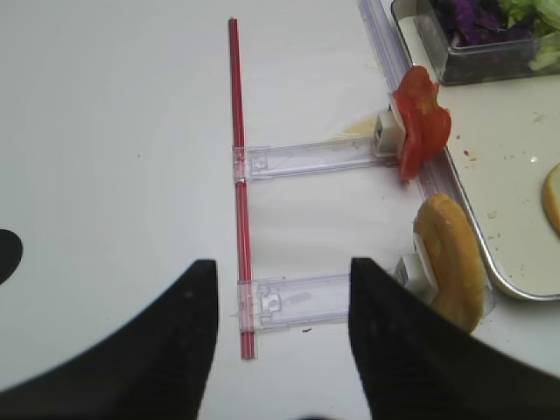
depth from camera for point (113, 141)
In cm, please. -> 43.5 centimetres
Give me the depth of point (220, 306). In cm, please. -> 33.5 centimetres
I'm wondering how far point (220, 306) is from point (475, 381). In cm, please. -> 29.2 centimetres
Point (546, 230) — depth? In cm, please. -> 34.9 centimetres
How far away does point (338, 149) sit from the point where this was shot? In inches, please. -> 16.1 inches
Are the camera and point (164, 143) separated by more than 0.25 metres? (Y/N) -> Y
